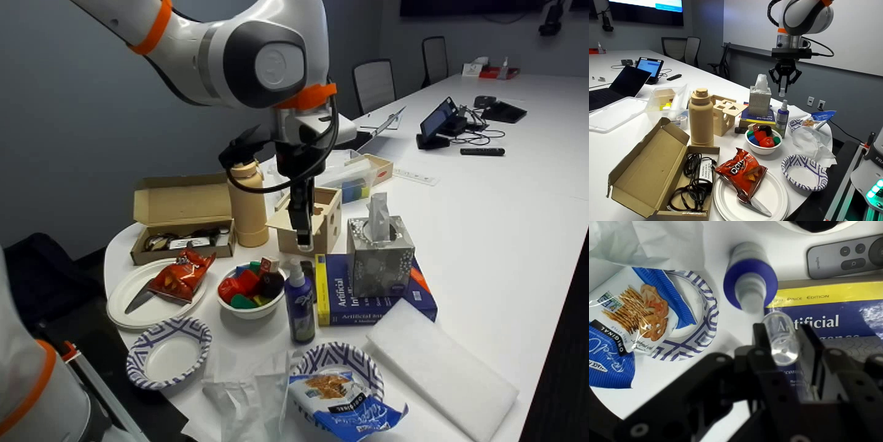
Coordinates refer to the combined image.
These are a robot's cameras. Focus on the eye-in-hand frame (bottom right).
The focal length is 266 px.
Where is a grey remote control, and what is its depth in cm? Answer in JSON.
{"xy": [861, 254], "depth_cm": 35.2}
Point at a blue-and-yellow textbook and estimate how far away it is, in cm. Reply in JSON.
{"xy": [847, 308], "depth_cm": 34.4}
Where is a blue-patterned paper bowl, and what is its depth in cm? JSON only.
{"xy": [707, 325], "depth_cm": 38.3}
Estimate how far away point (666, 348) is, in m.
0.41
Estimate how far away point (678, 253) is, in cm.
31.6
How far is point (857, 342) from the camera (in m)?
0.34
